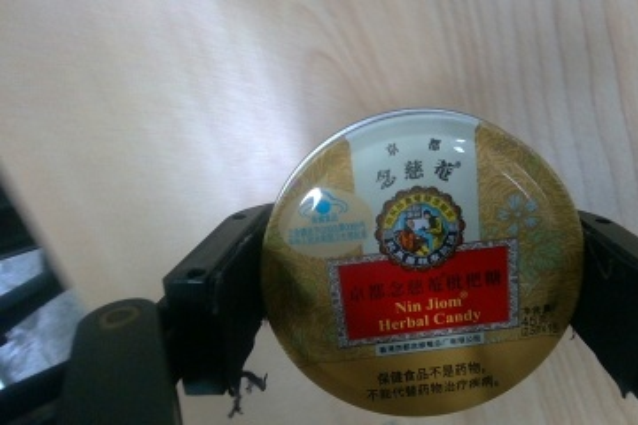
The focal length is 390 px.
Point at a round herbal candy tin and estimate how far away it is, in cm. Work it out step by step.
Position in the image: (420, 280)
Edge pixels: (264, 262), (580, 262)
Size in pixels = 580 − 264 = 316 px
Physical size ≈ 6.7 cm
Depth = focal length × physical size / size in pixels = 390 × 6.7 / 316 = 8.3 cm
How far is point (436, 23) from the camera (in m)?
0.132
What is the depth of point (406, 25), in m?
0.132
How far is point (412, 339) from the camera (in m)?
0.083
